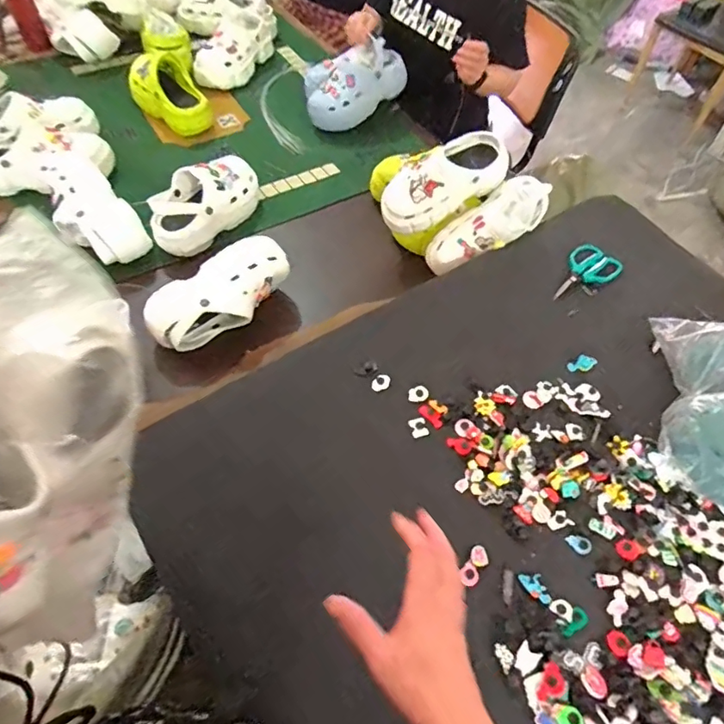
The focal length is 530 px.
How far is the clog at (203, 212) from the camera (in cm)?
104.1
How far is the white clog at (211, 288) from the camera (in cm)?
89.3
